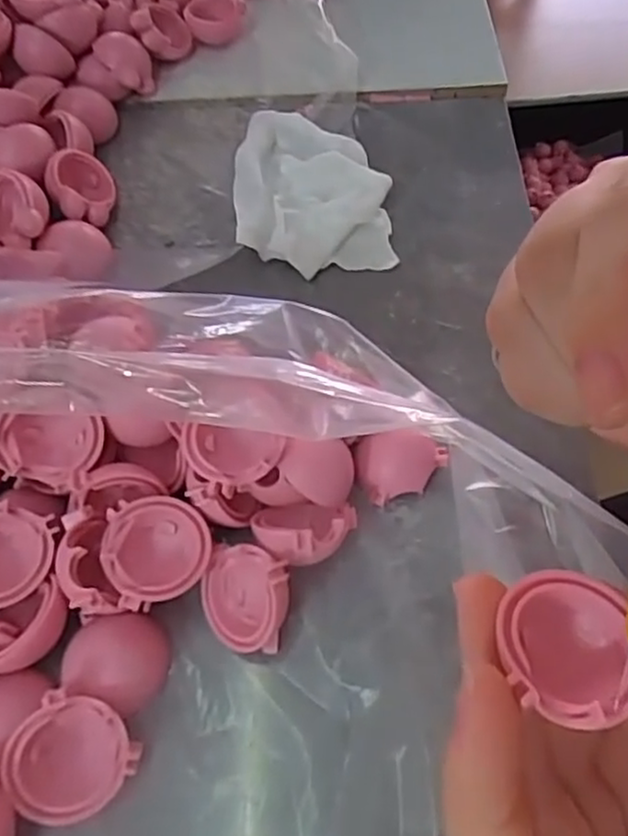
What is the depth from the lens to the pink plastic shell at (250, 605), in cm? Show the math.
Opposite edges: (245, 543), (245, 654)
True size parallel to the image plane ≈ 3.3 cm
Size in pixels = 654 - 543 = 111 px
Focal length ≈ 690 px
Depth = focal length × true size / size in pixels = 690 × 3.3 / 111 = 20.5 cm
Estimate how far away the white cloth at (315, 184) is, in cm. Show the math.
Opposite edges: (309, 119), (310, 280)
True size parallel to the image plane ≈ 7.0 cm
Size in pixels = √((310 - 309)² + (280 - 119)²) = 161 px
Depth = focal length × true size / size in pixels = 690 × 7.0 / 161 = 30.0 cm
